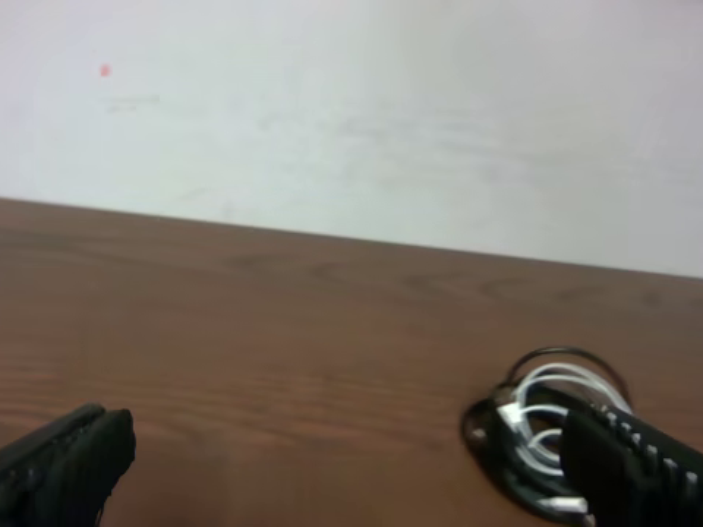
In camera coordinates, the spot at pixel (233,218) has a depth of 61.6 centimeters.
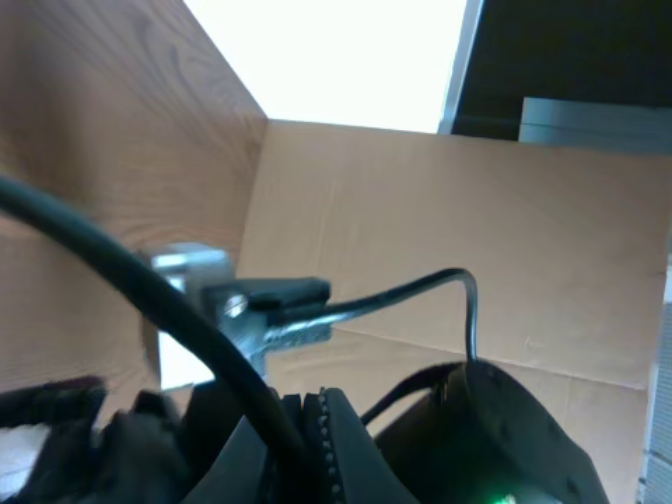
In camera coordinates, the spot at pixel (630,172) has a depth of 84.1 centimeters.
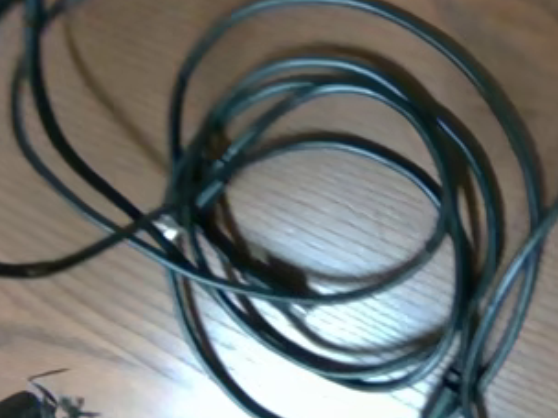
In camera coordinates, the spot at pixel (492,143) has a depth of 22.0 centimeters.
